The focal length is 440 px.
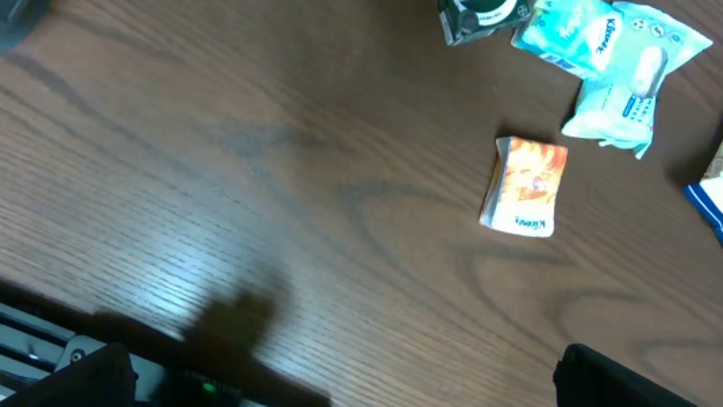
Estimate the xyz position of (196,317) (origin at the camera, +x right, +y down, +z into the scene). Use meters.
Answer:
(-0.127, 0.088, 0.330)

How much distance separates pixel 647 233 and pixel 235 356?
0.374 meters

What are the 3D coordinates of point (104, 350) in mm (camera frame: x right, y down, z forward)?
(-51, 29, 84)

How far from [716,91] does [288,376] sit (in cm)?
45.4

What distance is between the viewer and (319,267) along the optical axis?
346 mm

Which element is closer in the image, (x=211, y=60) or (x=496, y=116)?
(x=211, y=60)

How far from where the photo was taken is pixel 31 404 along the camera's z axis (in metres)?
0.064

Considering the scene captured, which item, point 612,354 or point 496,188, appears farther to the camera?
point 612,354

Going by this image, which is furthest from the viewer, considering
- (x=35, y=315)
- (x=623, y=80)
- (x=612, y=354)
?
(x=612, y=354)

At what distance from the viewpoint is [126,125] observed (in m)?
0.314

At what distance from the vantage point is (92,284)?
12.36 inches

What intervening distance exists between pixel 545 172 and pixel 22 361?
404 millimetres

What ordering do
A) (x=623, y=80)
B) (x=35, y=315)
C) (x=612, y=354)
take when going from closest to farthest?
(x=35, y=315)
(x=623, y=80)
(x=612, y=354)

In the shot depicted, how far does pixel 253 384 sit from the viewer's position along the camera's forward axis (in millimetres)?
340

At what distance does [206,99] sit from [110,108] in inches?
2.70

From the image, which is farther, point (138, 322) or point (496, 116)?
point (496, 116)

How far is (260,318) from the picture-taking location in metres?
0.339

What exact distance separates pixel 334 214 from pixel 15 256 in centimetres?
23.6

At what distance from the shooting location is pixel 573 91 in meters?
0.383

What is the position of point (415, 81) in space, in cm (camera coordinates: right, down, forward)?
(4.2, -9.7, 35.6)

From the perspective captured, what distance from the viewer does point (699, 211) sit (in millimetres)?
413

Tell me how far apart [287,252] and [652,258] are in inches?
12.90

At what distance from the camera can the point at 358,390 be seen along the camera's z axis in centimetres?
35.7
